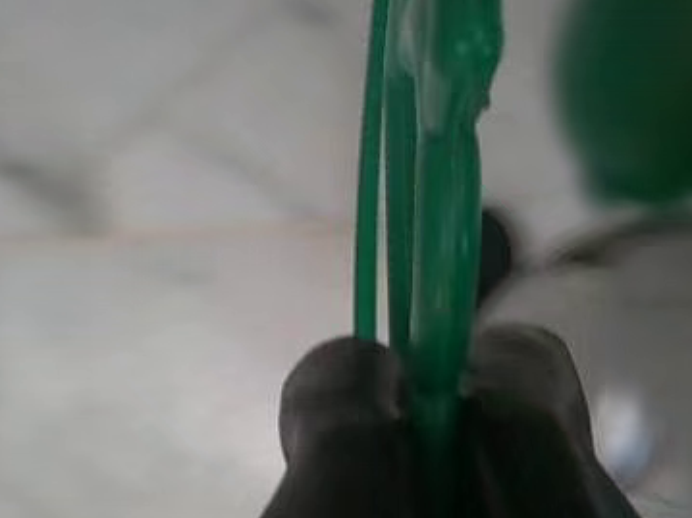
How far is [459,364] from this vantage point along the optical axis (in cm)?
7.9

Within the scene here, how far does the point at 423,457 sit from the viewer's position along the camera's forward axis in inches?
2.80

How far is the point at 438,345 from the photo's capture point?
0.256ft

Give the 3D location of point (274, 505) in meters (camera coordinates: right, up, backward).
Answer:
(-0.006, -0.022, -0.066)

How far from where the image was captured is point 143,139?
61.2 cm

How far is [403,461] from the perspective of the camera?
0.07 metres

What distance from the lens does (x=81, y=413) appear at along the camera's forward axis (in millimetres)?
639

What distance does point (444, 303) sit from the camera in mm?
78

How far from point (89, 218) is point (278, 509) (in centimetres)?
59.2

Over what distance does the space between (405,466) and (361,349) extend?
0.059ft

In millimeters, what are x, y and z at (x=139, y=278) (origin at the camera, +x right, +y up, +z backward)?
(-163, -17, -622)

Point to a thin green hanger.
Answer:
(432, 106)

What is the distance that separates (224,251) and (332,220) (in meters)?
0.09

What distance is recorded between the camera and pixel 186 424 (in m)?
0.63
